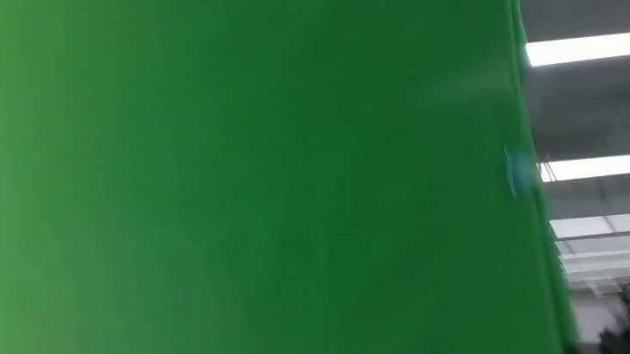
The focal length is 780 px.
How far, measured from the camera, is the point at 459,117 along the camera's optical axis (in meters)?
0.470

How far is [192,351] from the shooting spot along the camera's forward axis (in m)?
0.484

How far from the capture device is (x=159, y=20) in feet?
1.676

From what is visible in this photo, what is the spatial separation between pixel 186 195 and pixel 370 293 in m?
0.130

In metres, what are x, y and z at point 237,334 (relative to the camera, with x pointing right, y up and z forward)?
(-0.047, -0.096, 0.480)

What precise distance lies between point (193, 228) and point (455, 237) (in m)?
0.161

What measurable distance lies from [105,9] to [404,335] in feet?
0.918

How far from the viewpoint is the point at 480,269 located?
45.8 cm

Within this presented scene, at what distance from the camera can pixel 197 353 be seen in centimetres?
48.3

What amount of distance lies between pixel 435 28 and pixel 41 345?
1.025 ft

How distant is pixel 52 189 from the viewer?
20.15 inches

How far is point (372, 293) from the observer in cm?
46.9

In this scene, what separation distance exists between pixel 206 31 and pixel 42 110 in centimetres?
11.6

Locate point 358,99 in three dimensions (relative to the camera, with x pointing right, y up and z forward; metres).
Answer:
(0.027, 0.048, 0.482)

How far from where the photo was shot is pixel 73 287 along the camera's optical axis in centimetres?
50.2

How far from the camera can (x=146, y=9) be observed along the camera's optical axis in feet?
1.684

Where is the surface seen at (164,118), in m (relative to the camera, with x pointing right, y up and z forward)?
(-0.094, 0.037, 0.504)

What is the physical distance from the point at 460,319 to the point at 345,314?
0.069m
